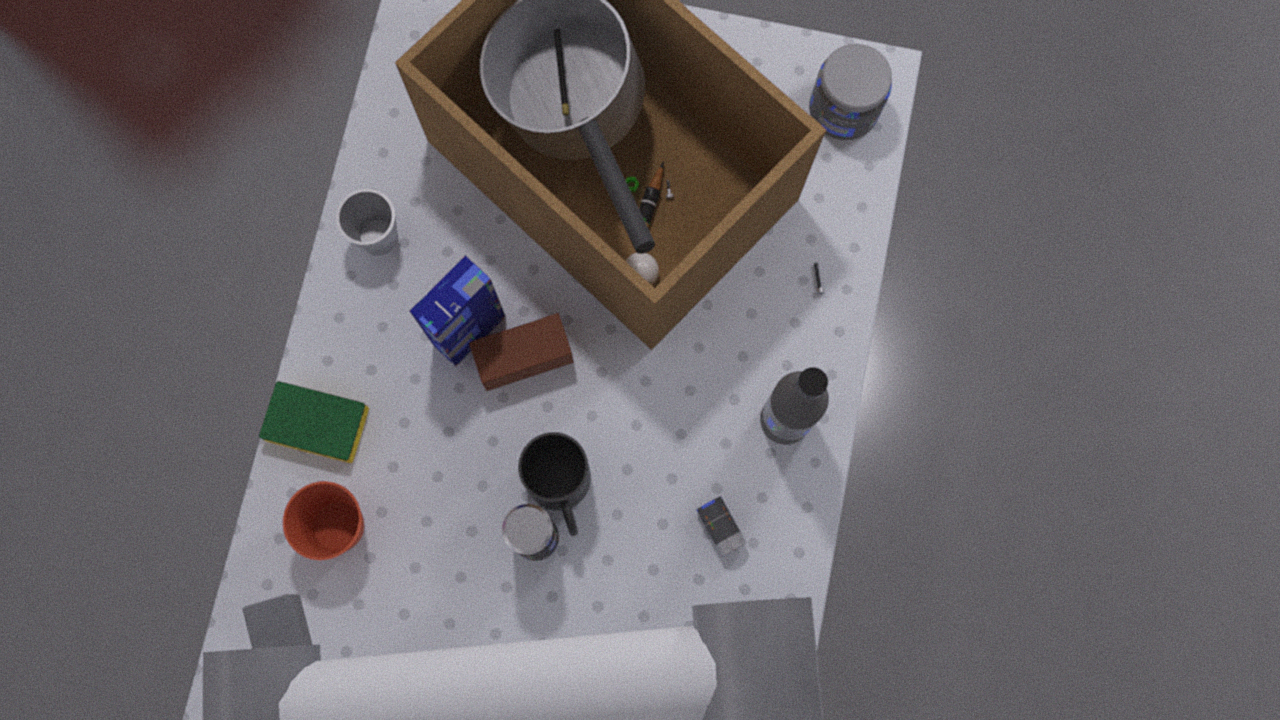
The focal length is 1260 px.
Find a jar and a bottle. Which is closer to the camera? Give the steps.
Jar: pixel (851, 91), depth ≈ 145.6 cm
Bottle: pixel (795, 406), depth ≈ 130.1 cm
Compare the depths: 130.1 < 145.6
Closer: bottle
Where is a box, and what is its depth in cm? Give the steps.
Position in the image: (459, 310)
Opposite edges: (430, 340), (490, 280)
Size in the image = √((490 - 430)² + (340 - 280)²) = 85 px
Physical size ≈ 9.0 cm
Distance from the camera = focal length × physical size / size in the image = 1260 × 9.0 / 85 = 133.4 cm
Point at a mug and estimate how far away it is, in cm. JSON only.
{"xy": [555, 473], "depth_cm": 145.3}
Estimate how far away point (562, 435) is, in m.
1.362
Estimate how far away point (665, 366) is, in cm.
148.5
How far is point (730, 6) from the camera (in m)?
2.382
